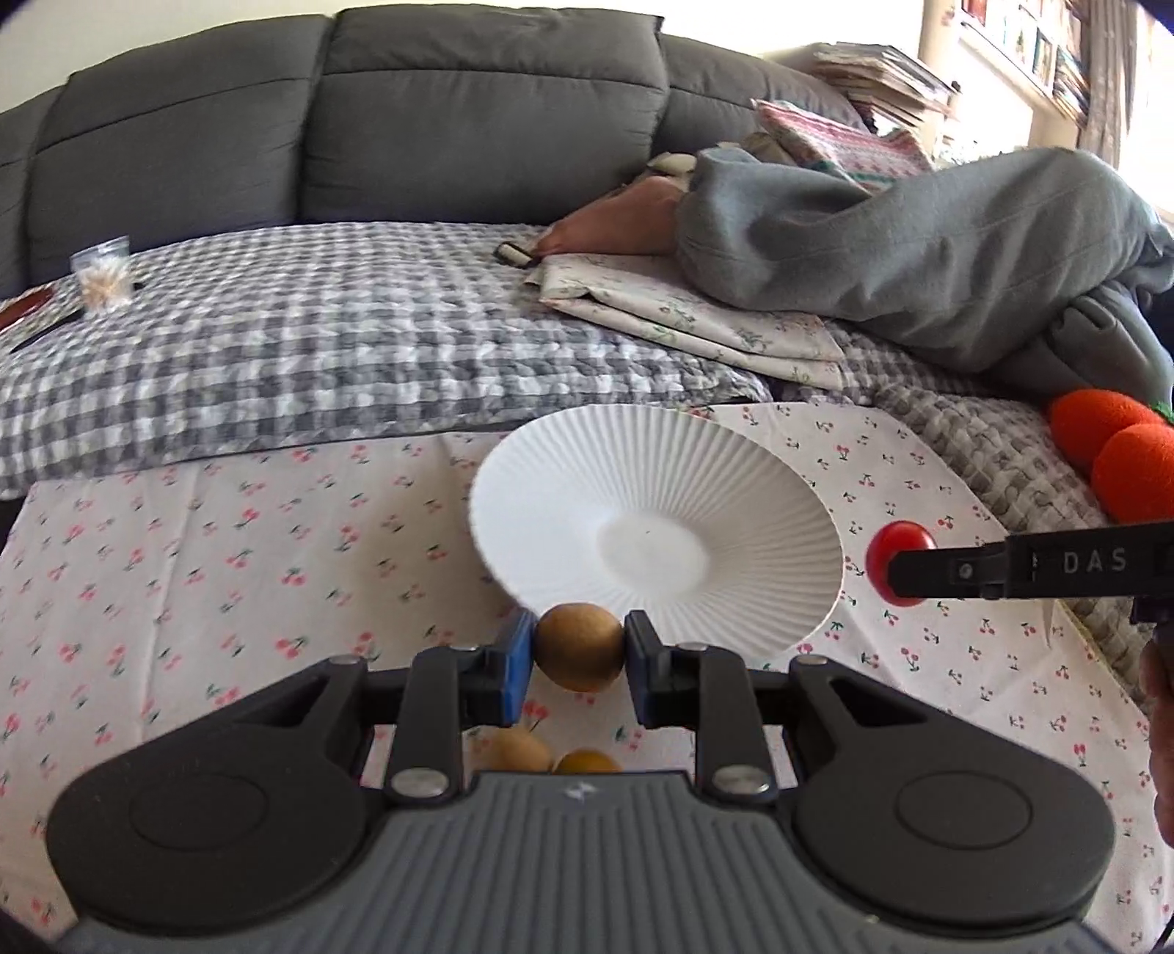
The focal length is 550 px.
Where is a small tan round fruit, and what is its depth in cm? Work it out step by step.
Location: (577, 637)
Edges: (578, 603), (578, 691)
Span in the image = 691 - 603 = 88 px
Actual span ≈ 2.3 cm
Distance = focal length × actual span / span in the image = 550 × 2.3 / 88 = 14.4 cm
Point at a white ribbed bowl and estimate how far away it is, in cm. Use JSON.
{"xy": [621, 508], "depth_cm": 35.1}
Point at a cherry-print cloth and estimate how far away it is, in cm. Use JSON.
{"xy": [156, 597], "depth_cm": 24.9}
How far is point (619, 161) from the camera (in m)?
0.775
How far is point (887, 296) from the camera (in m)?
0.496
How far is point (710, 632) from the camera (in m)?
0.262
